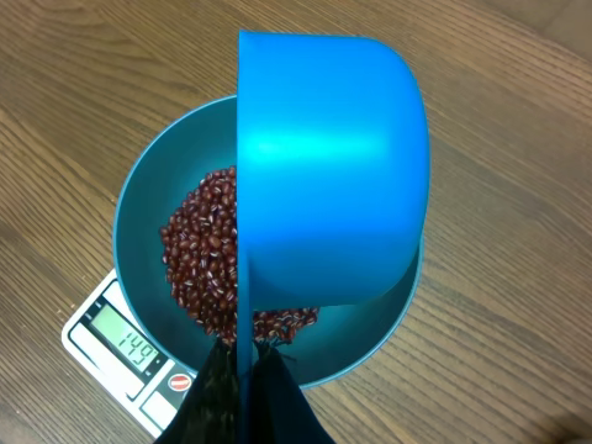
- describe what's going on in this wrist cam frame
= A bright blue scoop-like cup is held over a teal bowl that has small dark red beans in it. The bowl sits on a white digital scale, and everything is on a brown wood-grain surface. Dark gripper parts show at the bottom edge.
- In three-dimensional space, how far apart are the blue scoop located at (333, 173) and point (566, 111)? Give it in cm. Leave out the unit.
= 39.6
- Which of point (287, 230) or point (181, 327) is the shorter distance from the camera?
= point (287, 230)
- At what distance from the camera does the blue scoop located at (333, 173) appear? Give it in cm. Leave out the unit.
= 7.7
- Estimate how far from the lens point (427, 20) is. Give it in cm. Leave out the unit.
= 39.7
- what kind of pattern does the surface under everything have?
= It has a streaky brown wood grain.
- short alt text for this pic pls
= Blue scoop over bowl of red beans
